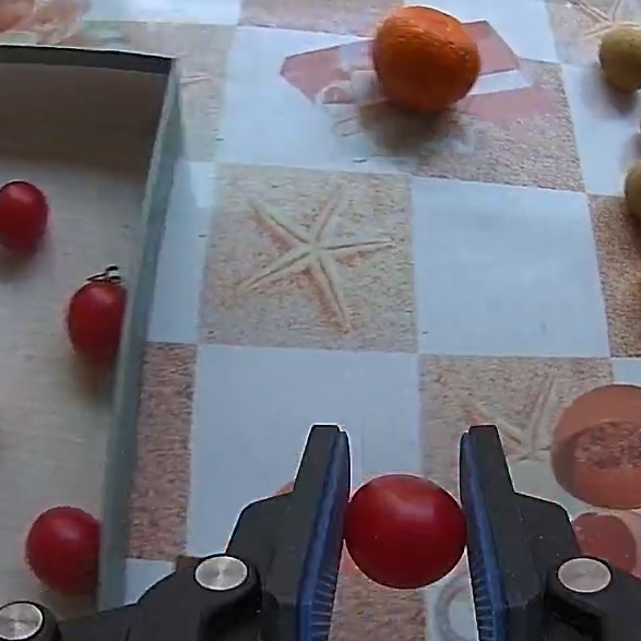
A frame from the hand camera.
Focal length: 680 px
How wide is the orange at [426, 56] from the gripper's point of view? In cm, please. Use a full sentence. A gripper closing on the orange at [426, 56] needs an opening of about 3.7 centimeters.
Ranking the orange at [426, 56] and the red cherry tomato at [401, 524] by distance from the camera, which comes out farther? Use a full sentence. Comparing the red cherry tomato at [401, 524] and the orange at [426, 56], the more distant object is the orange.
